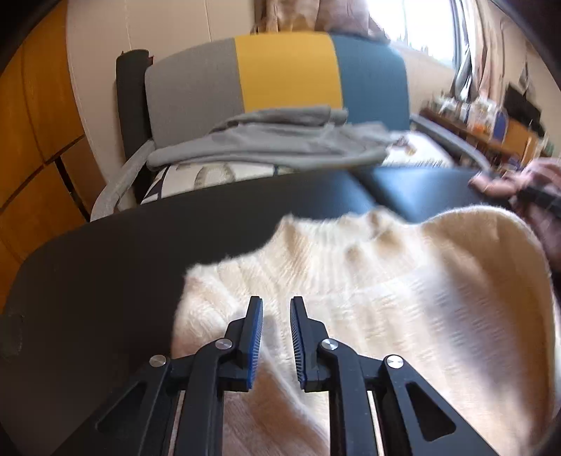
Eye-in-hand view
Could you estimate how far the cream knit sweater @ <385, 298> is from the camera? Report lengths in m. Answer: 0.163m.
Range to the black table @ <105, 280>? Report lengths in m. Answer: 0.216m.
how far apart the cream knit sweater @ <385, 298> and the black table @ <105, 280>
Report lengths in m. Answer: 0.328m.
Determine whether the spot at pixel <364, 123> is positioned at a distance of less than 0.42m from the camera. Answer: No.
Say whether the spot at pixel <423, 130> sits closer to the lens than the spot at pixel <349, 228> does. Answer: No.
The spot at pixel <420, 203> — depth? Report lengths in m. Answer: 0.266m.
